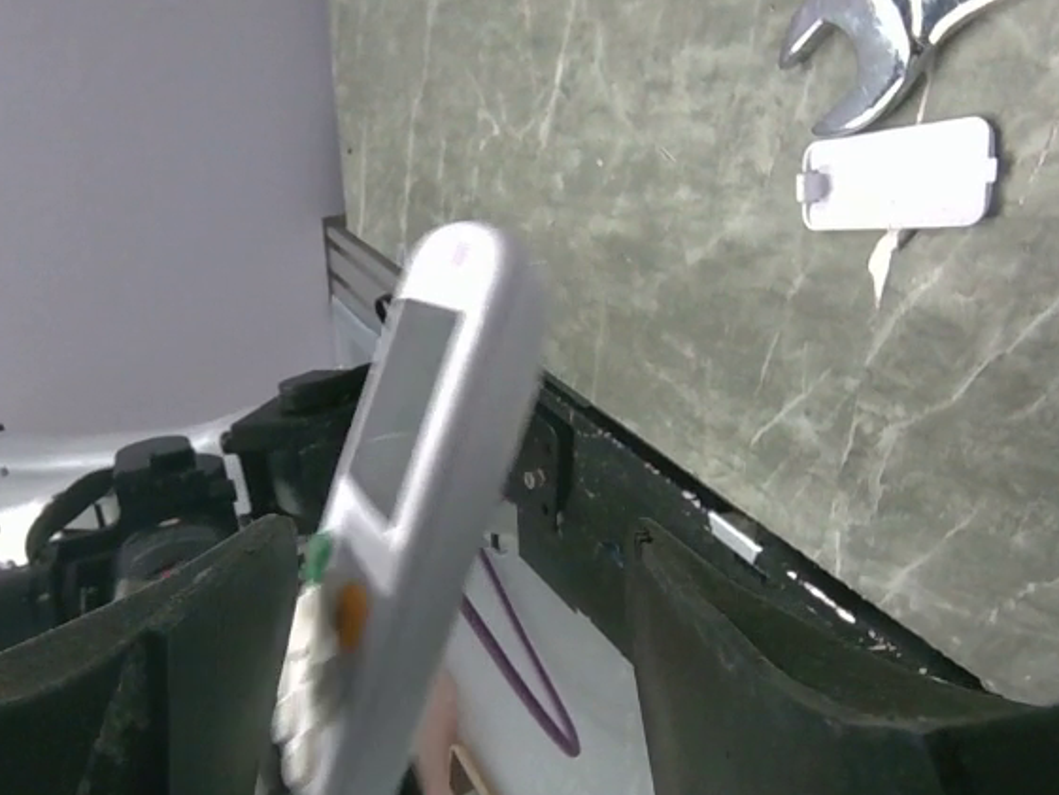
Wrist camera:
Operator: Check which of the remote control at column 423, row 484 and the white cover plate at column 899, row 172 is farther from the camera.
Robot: The white cover plate, I'd say.
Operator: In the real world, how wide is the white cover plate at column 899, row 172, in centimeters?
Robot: I'd put it at 2.9cm.
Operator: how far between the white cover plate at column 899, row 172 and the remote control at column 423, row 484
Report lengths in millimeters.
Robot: Around 183mm.
